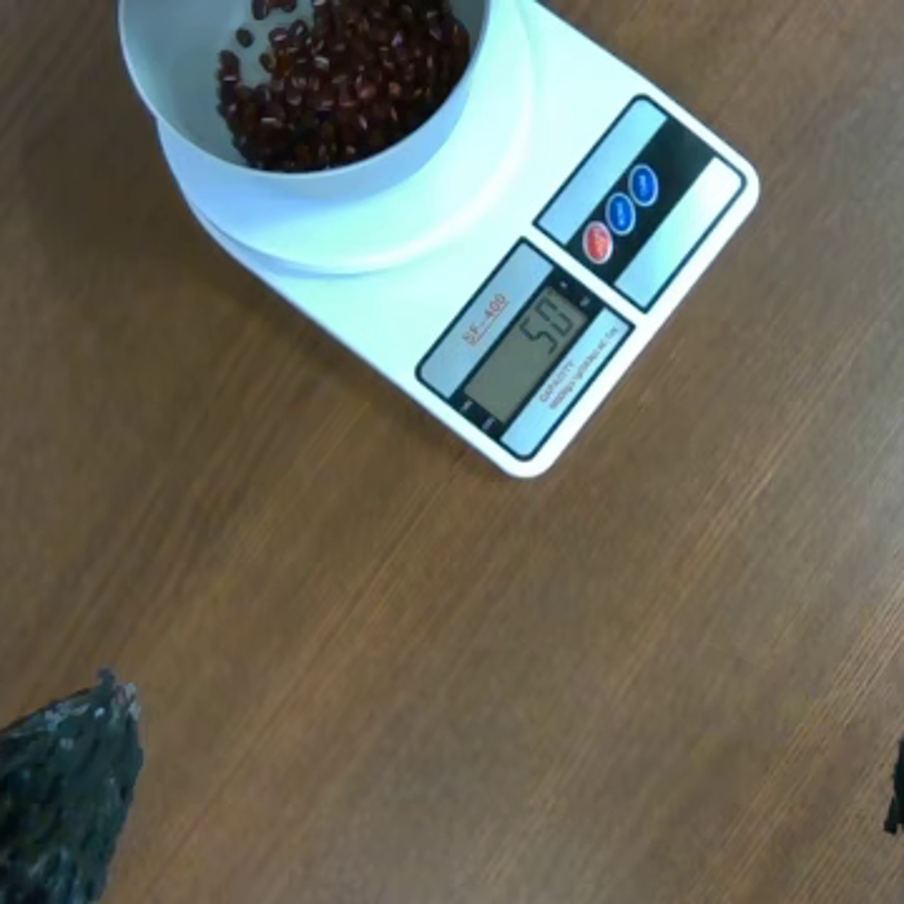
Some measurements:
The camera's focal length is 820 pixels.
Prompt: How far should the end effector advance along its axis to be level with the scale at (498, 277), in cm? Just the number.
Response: 23.9

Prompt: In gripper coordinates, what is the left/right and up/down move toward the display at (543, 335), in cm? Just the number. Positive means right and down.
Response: 0.5, 2.4

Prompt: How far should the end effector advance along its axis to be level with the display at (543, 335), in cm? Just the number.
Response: 22.9

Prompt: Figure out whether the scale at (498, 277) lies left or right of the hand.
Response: left

